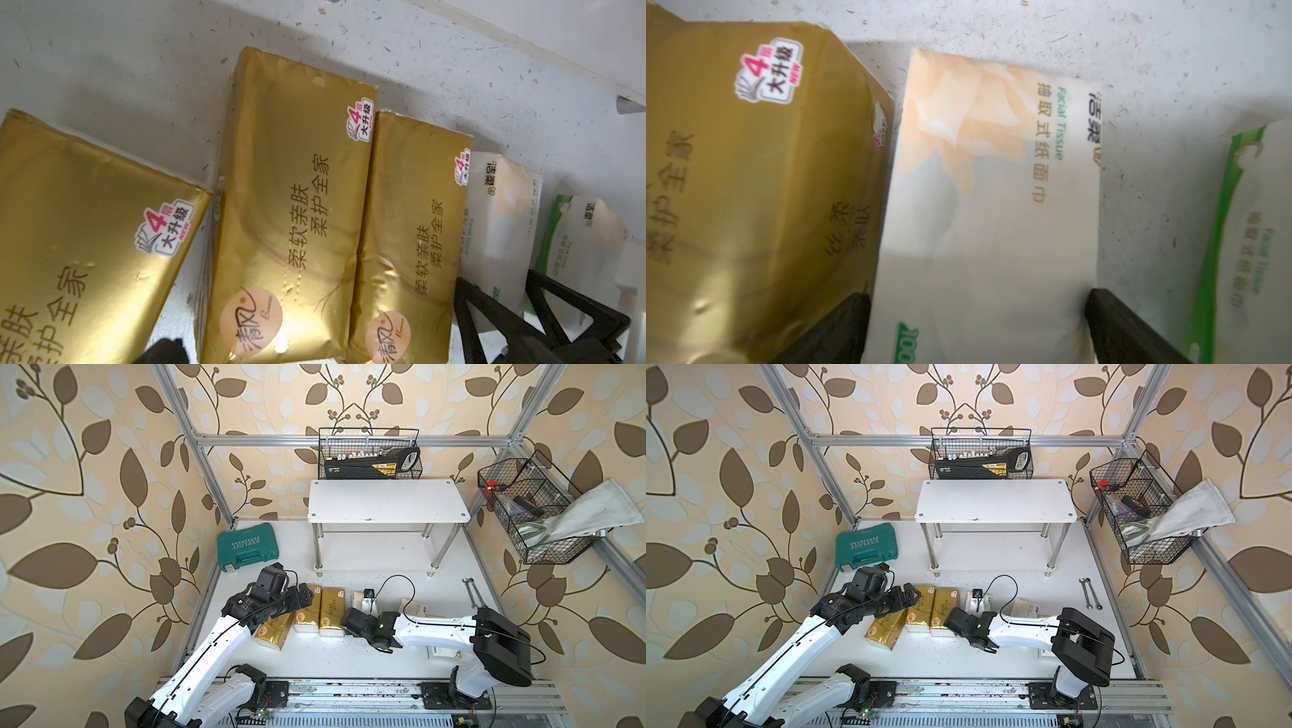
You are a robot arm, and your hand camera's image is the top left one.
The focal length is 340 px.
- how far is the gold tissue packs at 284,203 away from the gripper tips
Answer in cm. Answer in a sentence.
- The gold tissue packs at 284,203 sits 9.2cm from the gripper's fingertips.
